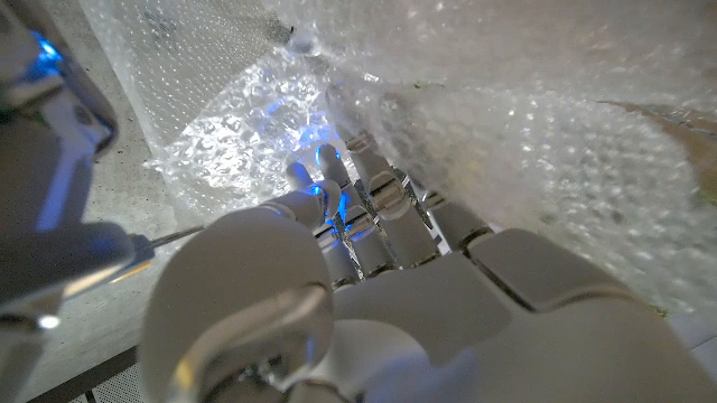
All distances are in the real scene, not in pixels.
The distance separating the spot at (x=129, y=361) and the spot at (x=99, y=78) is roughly 48 inches.
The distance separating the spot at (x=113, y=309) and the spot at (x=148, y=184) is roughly 23 inches.
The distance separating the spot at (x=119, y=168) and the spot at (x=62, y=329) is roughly 26 inches.
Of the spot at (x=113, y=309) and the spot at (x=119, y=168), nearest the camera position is the spot at (x=119, y=168).
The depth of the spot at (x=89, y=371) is 44 inches.
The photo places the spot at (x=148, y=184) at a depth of 32 inches.
